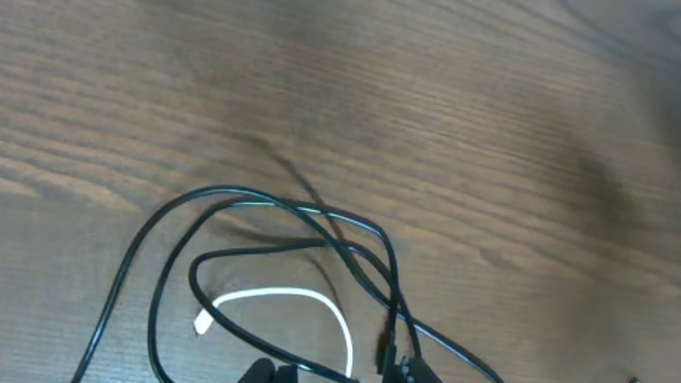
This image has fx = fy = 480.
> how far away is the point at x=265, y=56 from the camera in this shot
34.8 cm
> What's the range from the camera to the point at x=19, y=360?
27.8 cm
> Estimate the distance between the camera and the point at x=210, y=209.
32.0 cm
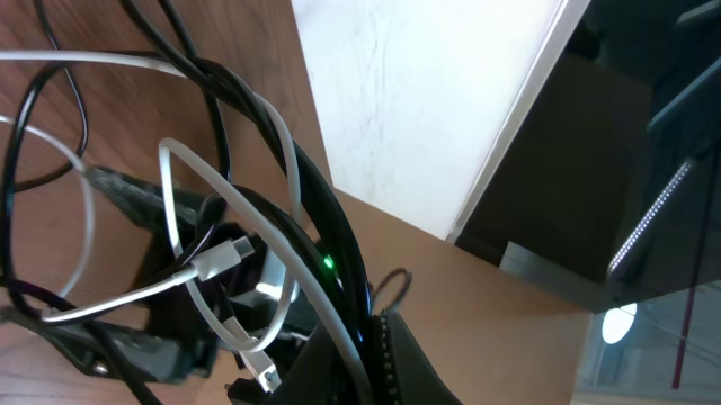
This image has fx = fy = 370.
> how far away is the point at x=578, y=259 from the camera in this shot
106.2 cm
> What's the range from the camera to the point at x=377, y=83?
60.5 cm
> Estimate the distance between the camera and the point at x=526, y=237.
103.1 cm
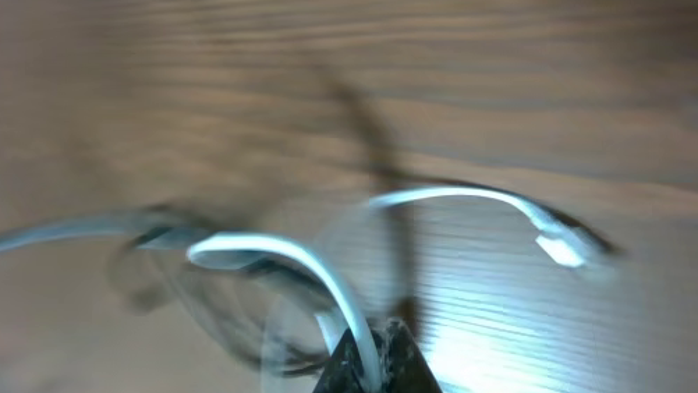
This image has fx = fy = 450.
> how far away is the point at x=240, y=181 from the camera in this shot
28.4 cm
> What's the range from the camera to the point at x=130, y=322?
35.2 cm
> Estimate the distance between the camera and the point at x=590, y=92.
18.8 cm
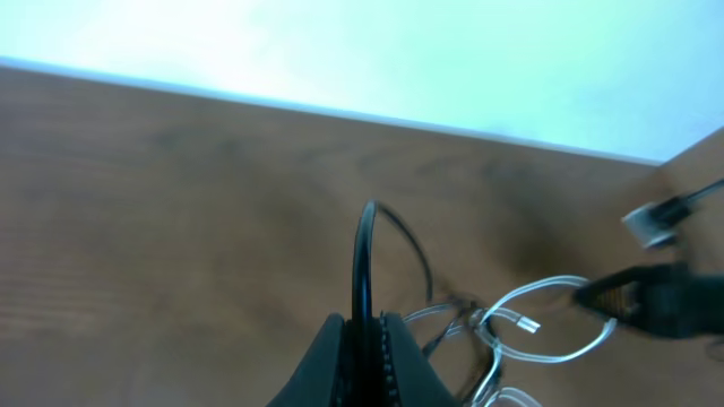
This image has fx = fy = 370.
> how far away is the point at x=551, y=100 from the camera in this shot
66.2 cm
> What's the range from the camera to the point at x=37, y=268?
38.3 cm
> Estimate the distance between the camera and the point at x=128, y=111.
51.2 cm
